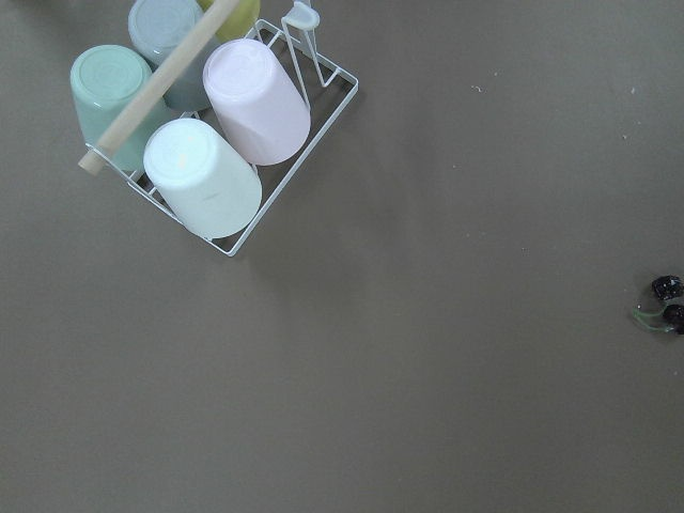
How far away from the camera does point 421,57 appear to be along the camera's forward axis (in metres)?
0.534

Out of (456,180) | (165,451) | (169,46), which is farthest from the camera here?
(456,180)

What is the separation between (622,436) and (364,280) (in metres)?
0.281

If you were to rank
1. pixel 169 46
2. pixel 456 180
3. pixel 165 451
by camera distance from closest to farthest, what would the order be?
1. pixel 169 46
2. pixel 165 451
3. pixel 456 180

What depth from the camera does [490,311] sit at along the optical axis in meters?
0.484

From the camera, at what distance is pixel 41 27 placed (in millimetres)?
544

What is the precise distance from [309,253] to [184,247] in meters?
0.126

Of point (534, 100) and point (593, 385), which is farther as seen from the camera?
point (534, 100)

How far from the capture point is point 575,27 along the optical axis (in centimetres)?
53.9

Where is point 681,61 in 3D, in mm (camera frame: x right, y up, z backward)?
(364, 213, -530)

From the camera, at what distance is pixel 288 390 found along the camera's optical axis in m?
0.473

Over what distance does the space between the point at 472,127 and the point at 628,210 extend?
6.98 inches

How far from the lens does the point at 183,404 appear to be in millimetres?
472

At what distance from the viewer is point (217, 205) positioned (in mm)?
378

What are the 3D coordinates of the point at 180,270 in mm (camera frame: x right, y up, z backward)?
(-162, -11, -495)

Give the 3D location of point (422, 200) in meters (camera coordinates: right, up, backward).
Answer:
(0.081, 0.060, -0.505)

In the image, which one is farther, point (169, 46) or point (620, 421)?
point (620, 421)

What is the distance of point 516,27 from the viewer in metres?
0.539

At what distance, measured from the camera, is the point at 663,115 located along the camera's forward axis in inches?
20.43

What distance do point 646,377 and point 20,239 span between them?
0.629 metres

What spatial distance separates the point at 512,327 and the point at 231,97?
1.079 feet

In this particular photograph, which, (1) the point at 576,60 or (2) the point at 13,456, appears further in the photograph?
(1) the point at 576,60

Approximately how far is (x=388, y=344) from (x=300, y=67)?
0.306 m
